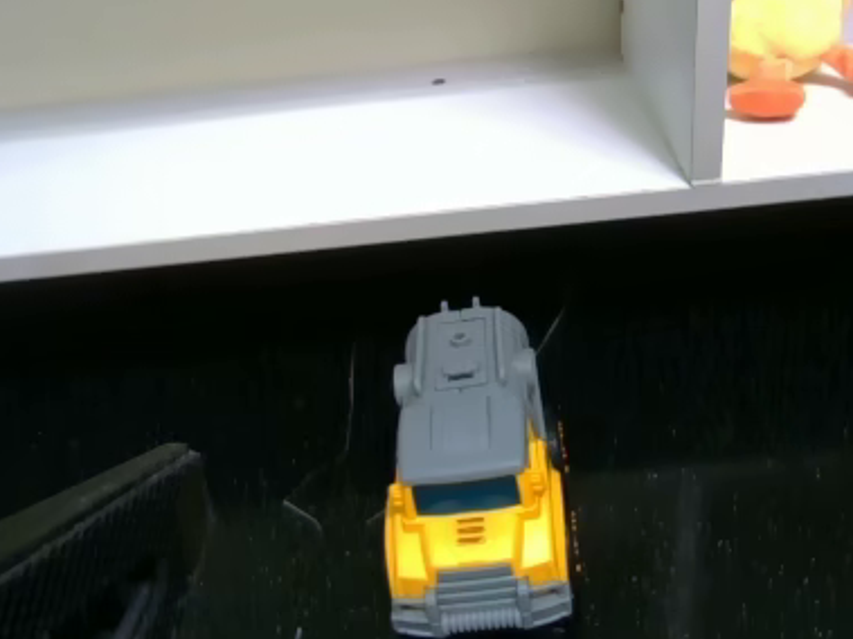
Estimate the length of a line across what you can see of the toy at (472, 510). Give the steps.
True size ~ 10.8 cm
Edges: (456, 311), (483, 629)
Apparent size = sqrt((483 - 456)**2 + (629 - 311)**2) = 319 px
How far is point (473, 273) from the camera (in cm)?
42.6
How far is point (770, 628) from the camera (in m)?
0.234
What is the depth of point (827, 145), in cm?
30.8
